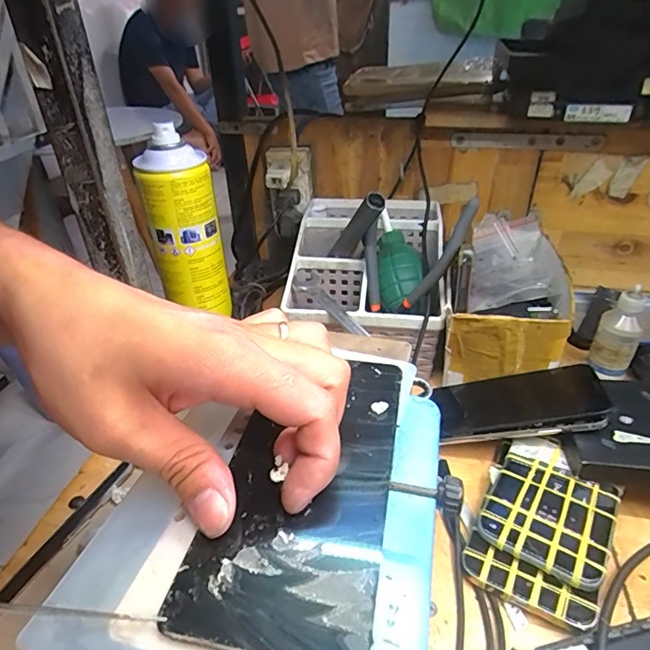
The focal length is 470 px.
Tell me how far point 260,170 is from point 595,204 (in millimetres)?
384

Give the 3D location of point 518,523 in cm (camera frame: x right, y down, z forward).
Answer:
(12.7, 13.1, 30.8)

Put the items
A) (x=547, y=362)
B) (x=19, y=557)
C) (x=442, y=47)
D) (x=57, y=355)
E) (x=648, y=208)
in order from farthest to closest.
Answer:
(x=442, y=47) → (x=648, y=208) → (x=547, y=362) → (x=19, y=557) → (x=57, y=355)

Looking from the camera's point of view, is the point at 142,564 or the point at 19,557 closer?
the point at 142,564

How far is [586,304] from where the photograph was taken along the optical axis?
1.781ft

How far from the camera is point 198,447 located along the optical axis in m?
0.190

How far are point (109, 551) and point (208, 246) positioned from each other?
29.8cm

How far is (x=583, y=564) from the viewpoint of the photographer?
0.279m

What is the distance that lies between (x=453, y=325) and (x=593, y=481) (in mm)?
149

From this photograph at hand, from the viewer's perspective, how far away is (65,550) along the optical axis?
12.63 inches

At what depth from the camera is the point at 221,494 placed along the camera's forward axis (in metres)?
0.183

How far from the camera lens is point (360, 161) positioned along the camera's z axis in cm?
54.9

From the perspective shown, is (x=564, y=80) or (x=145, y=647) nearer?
(x=145, y=647)

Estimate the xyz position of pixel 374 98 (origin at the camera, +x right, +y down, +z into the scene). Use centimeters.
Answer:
(5.5, -25.5, 52.9)

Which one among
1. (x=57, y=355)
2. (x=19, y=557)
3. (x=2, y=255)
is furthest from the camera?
(x=19, y=557)

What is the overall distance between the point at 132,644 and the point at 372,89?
54.3cm

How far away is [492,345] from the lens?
394 millimetres

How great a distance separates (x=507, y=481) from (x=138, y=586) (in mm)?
262

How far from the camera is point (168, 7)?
6.035ft

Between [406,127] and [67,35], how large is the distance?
1.125 ft

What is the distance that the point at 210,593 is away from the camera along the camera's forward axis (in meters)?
0.165

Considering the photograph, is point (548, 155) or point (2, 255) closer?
point (2, 255)

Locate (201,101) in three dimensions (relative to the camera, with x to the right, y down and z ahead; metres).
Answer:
(-0.569, -1.029, 2.172)
